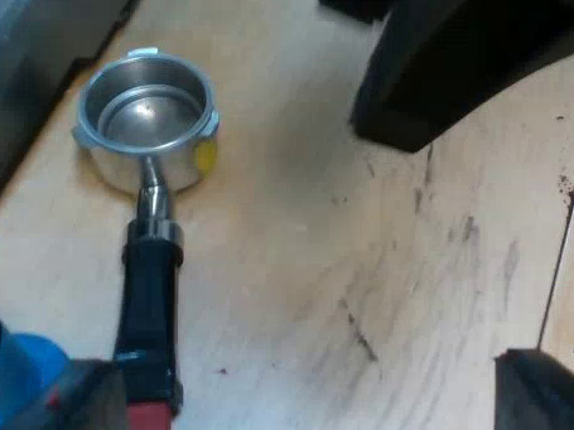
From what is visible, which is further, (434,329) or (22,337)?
(434,329)

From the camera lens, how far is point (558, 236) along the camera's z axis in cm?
36.0

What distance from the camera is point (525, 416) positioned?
0.107 metres

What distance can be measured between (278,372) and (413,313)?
66 millimetres

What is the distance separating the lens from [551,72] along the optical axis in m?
0.411

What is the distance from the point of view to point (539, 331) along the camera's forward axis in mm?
336

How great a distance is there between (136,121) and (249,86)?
0.064 metres

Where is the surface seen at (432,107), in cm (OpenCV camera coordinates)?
(3.7, -2.7, 19.7)

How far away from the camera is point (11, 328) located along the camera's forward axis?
0.323 metres

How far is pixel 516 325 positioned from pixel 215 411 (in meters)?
0.137

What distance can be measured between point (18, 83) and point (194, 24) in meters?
0.114

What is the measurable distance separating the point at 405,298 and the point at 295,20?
170 millimetres

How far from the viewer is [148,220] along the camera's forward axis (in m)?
0.331

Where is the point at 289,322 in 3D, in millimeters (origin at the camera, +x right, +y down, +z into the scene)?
(1, 47, 331)

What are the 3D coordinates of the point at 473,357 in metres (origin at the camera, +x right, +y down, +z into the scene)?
(0.081, 0.062, 0.328)

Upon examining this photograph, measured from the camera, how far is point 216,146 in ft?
1.171

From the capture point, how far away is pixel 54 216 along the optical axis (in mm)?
351

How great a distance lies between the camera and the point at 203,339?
32.5cm

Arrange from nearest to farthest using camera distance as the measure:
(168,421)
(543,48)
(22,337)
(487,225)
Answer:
1. (543,48)
2. (168,421)
3. (22,337)
4. (487,225)

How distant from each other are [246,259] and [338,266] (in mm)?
42

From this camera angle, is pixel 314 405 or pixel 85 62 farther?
pixel 85 62

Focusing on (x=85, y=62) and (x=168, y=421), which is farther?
(x=85, y=62)

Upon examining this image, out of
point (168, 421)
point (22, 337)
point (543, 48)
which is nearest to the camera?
point (543, 48)
